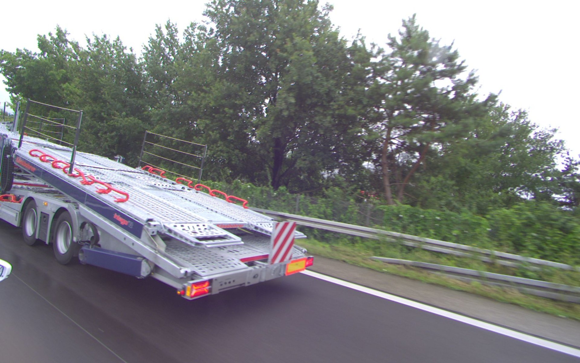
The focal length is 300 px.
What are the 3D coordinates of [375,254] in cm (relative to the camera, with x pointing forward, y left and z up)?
(868, -246, -182)

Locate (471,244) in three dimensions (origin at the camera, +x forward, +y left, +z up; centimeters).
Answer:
(820, -496, -146)

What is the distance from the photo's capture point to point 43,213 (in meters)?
5.01

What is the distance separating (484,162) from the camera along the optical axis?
1696cm

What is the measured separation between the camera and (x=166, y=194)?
4.68 m

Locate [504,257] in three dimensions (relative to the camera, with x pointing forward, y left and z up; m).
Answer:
(7.56, -5.40, -1.66)

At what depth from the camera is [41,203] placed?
4.92 m

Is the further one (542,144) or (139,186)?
(542,144)

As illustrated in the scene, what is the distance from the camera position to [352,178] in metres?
15.2

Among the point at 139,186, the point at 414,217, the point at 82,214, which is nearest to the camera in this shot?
the point at 82,214

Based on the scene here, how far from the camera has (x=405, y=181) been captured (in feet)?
39.9

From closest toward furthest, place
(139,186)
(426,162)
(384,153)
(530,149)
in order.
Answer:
(139,186), (384,153), (426,162), (530,149)

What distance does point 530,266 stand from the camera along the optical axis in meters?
7.02

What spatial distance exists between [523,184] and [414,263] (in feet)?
65.8

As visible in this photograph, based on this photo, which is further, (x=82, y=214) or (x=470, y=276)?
(x=470, y=276)

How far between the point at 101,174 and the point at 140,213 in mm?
2695

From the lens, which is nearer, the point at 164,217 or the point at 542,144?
the point at 164,217

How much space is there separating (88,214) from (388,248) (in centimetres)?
731

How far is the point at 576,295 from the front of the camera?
19.1 ft

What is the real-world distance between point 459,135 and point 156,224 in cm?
966

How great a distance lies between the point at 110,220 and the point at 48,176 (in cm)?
214

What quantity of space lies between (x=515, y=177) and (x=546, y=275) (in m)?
19.1

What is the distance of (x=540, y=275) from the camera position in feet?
23.1
